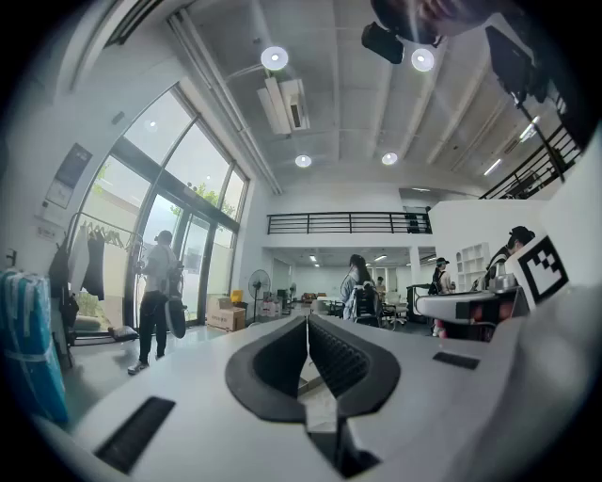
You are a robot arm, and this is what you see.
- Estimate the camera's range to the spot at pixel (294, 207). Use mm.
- roughly 5271 millimetres
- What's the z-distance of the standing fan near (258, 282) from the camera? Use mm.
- roughly 3357 millimetres
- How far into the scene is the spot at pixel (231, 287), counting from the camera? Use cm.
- roughly 353.2 centimetres
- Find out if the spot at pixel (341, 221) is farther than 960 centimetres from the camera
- no
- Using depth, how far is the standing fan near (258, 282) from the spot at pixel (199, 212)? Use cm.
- roughly 210.8 centimetres
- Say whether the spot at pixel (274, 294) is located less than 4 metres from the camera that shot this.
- no
